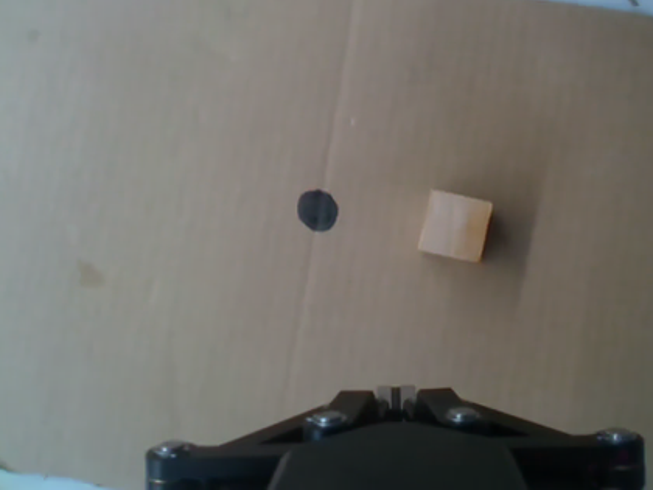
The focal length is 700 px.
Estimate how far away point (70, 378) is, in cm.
36.8
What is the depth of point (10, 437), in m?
0.369
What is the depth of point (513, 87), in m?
0.365
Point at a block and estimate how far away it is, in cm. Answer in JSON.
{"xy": [457, 217], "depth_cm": 35.1}
